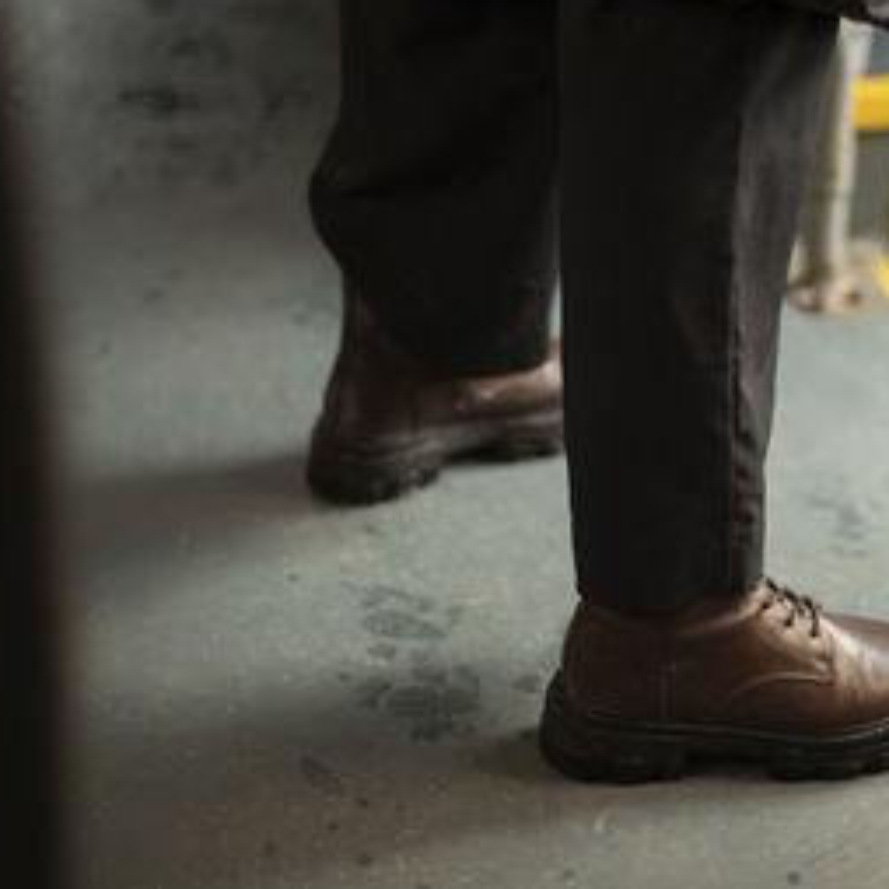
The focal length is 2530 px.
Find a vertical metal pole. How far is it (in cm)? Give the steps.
Position in the image: (834, 187)
Endpoints: (824, 313), (852, 22)
Size in pixels = √((852 − 824)² + (313 − 22)²) = 292 px
True size ≈ 28.9 cm
Depth = focal length × true size / size in pixels = 2530 × 28.9 / 292 = 250.4 cm
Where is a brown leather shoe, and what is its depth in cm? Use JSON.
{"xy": [747, 691], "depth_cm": 176.1}
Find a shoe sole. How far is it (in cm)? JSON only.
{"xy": [708, 743], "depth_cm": 178.2}
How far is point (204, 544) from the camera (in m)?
2.019
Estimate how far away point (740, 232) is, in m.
1.609
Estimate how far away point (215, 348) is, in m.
2.317
